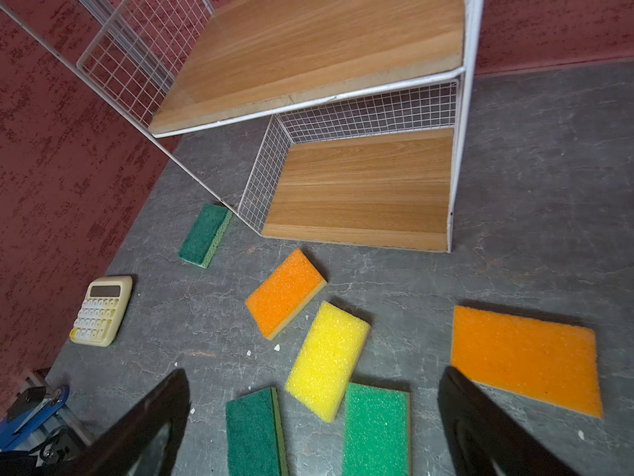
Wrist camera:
Seen from the camera, to align the gripper with the orange sponge seen at (533, 358), should I move the gripper right or left?
Right
If I crop a thin strip at a time from the right side, which of the orange sponge seen at (533, 358) or the yellow sponge seen at (323, 368) stays in the picture longer?
The yellow sponge
